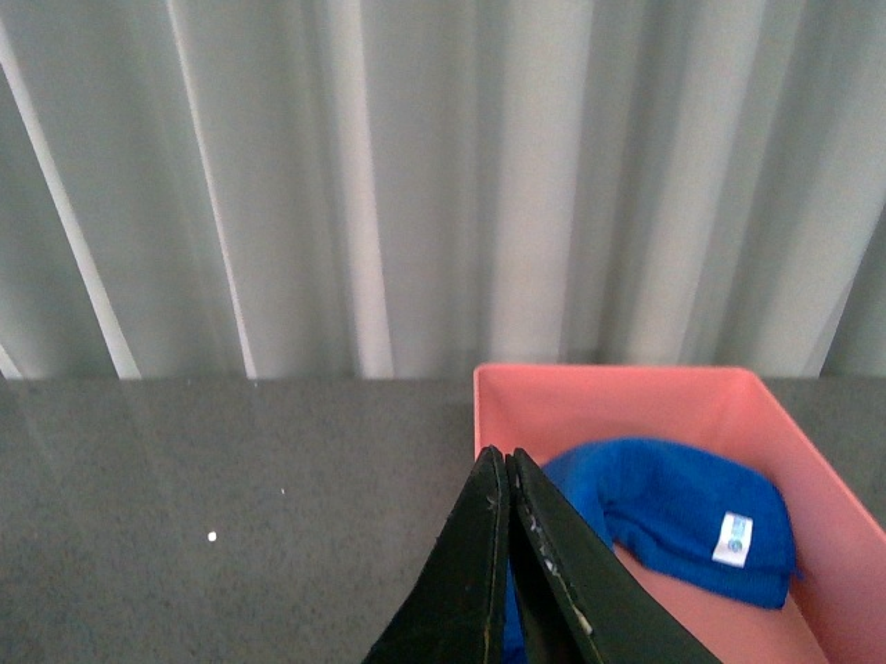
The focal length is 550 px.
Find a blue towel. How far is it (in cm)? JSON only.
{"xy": [699, 518], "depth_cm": 41.3}
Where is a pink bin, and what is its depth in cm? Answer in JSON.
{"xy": [543, 411], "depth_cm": 51.4}
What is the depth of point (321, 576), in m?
0.431
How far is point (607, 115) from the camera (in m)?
0.538
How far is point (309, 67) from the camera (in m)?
0.536
